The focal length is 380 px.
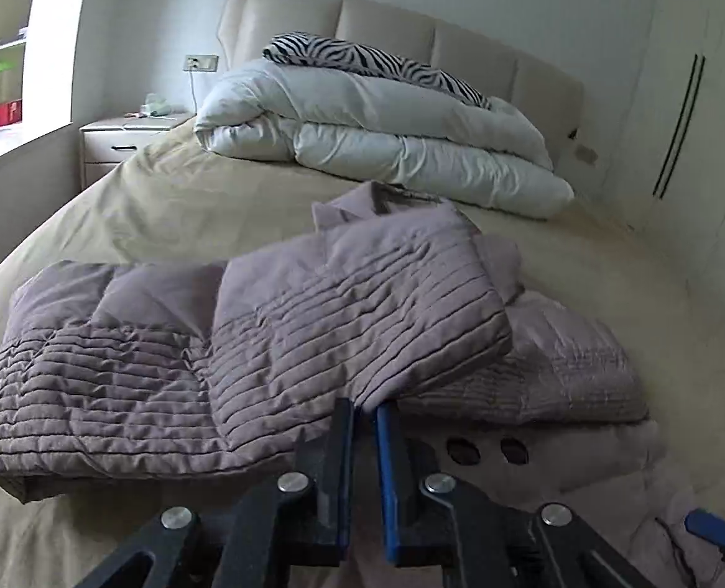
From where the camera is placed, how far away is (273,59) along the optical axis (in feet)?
2.484

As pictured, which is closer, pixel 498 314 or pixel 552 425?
pixel 498 314

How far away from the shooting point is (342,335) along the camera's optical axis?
0.132 meters

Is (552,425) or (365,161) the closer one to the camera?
(552,425)

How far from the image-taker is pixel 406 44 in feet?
4.758

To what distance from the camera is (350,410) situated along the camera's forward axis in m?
0.104

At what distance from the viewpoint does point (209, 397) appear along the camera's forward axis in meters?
0.145

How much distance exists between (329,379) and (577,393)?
28.7cm

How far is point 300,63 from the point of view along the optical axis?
2.518 ft

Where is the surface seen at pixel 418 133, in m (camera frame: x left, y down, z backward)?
(-0.132, -0.384, -0.845)

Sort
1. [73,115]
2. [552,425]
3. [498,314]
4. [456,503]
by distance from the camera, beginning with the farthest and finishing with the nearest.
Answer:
[73,115] > [552,425] > [498,314] > [456,503]

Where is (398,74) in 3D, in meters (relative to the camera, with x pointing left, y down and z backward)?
(-0.088, -0.535, -0.812)

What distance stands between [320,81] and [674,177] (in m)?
2.029

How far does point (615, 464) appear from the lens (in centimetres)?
26.3

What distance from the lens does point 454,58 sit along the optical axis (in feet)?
4.925

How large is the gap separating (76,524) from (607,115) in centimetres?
274.5

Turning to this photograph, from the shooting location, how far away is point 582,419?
297 mm

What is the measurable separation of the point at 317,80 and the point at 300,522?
889 millimetres

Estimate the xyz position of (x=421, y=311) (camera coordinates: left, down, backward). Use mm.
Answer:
(-19, 6, -121)

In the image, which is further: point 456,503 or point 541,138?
point 541,138

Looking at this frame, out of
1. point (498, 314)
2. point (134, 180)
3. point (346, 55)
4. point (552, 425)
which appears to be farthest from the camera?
point (346, 55)

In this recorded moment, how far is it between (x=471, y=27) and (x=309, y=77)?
4.403 ft

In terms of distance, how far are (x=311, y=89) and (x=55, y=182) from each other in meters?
1.236
